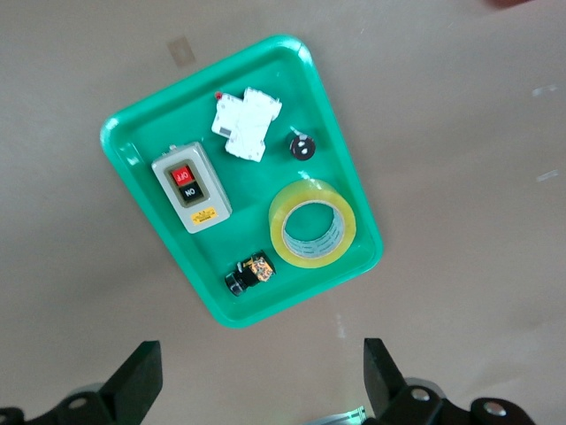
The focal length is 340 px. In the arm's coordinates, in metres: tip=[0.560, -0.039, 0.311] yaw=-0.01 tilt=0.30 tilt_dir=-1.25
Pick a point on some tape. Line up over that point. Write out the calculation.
Tape: at (321, 251)
Going straight down, the gripper lands at: (253, 180)
Error right in the image ≈ 0.085 m
Error up in the image ≈ -0.093 m
Image right, in the arm's axes = (cos(yaw), sin(yaw)) = (cos(-0.01), sin(-0.01)) = (1.000, -0.010)
Image up, in the arm's axes = (-sin(yaw), cos(yaw)) = (0.010, 1.000)
Move = error right · image right + error up · image up = 0.085 · (1.000, -0.010) + (-0.093) · (0.010, 1.000) = (0.084, -0.094) m
Goal = tip + move = (0.560, -0.039) + (0.084, -0.094) = (0.644, -0.133) m
Distance to move = √(0.084² + (-0.094)²) = 0.126 m
Lined up to begin with (within 0.02 m)? 0.126 ≥ 0.02, so no
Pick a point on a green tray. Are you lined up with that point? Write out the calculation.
Green tray: at (175, 115)
Going straight down, the gripper lands at: (253, 180)
Error right in the image ≈ -0.088 m
Error up in the image ≈ 0.085 m
Image right, in the arm's axes = (cos(yaw), sin(yaw)) = (cos(-0.01), sin(-0.01)) = (1.000, -0.010)
Image up, in the arm's axes = (-sin(yaw), cos(yaw)) = (0.010, 1.000)
Move = error right · image right + error up · image up = -0.088 · (1.000, -0.010) + 0.085 · (0.010, 1.000) = (-0.087, 0.086) m
Goal = tip + move = (0.560, -0.039) + (-0.087, 0.086) = (0.473, 0.047) m
Distance to move = √((-0.087)² + 0.086²) = 0.122 m
Lined up (within 0.02 m)? 0.122 ≥ 0.02, so no
